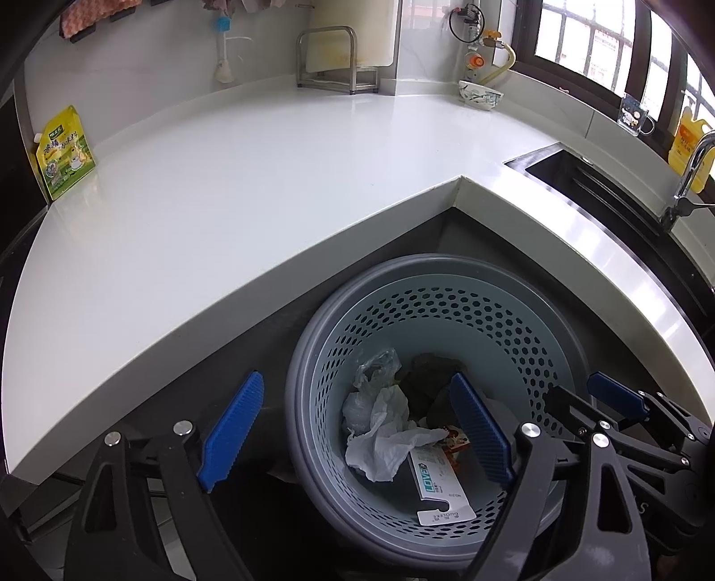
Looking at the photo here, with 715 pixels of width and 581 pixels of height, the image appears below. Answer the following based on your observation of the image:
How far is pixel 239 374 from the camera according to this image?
0.190 m

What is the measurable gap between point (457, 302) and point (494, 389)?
0.440ft

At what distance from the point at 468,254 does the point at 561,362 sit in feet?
0.538

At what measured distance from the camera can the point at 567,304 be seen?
0.214 m

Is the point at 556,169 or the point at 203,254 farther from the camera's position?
the point at 556,169

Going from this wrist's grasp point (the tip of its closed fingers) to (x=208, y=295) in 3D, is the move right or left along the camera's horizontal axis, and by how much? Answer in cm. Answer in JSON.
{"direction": "left", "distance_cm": 7.9}

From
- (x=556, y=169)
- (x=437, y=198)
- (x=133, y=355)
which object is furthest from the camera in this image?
(x=556, y=169)

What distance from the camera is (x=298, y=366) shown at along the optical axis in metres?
0.182

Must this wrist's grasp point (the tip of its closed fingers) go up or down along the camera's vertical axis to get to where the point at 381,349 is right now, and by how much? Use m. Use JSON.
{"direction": "down", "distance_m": 0.025}

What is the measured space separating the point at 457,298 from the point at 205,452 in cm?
27.2

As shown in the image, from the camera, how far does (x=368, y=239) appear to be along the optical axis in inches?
7.61

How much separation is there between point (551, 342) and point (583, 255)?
0.095 metres

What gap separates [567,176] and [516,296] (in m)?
0.479

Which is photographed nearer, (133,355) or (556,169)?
(133,355)

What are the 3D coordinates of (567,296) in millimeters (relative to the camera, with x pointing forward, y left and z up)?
(209, -203, 4)

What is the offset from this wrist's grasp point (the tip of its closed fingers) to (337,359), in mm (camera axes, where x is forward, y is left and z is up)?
(126, 19, -22)

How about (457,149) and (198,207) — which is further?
(457,149)

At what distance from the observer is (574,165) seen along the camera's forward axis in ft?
1.387

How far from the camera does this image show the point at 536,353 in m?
0.245

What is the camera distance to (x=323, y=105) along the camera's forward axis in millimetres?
386

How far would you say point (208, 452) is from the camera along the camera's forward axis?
0.061 metres

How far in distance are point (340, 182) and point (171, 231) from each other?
137mm

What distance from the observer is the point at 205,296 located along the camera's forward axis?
0.428 ft

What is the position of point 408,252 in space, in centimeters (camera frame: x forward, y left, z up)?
(27.8, -5.2, 4.9)

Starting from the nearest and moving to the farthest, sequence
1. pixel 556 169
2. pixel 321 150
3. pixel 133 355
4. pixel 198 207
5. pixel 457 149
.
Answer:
pixel 133 355 → pixel 198 207 → pixel 321 150 → pixel 457 149 → pixel 556 169

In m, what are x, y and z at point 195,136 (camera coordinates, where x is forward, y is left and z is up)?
(0.311, 0.248, 0.252)

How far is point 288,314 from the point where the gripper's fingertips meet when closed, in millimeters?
90
